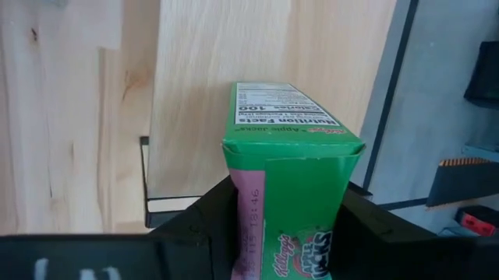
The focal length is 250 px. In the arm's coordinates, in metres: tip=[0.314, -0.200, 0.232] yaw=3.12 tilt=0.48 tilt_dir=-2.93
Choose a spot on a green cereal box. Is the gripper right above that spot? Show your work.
Green cereal box: at (290, 159)
Going straight down, the gripper lands at: (212, 138)
Error right in the image ≈ -0.018 m, after correcting for the viewing angle (in raw pixels, the point is right of the landing spot)
Error up in the image ≈ 0.024 m, after correcting for the viewing angle (in raw pixels, the point is below the landing spot)
Image right, in the arm's axes = (cos(yaw), sin(yaw)) = (cos(3.12), sin(3.12)) = (-1.000, 0.022)
Image up, in the arm's axes = (-sin(yaw), cos(yaw)) = (-0.022, -1.000)
Move = error right × image right + error up × image up = -0.018 × (-1.000, 0.022) + 0.024 × (-0.022, -1.000) = (0.017, -0.024) m
Goal = tip + move = (0.314, -0.200) + (0.017, -0.024) = (0.331, -0.224) m
Distance to move = √(0.017² + (-0.024)²) = 0.029 m
Lined up (within 0.02 m)? 0.029 ≥ 0.02, so no
